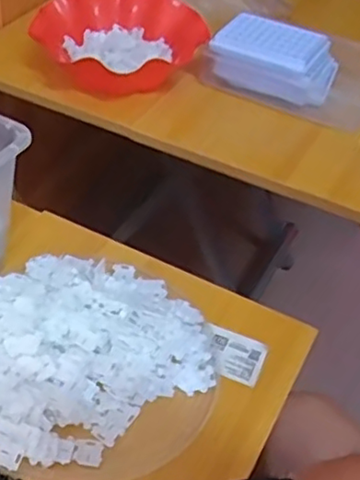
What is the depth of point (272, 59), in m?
0.781
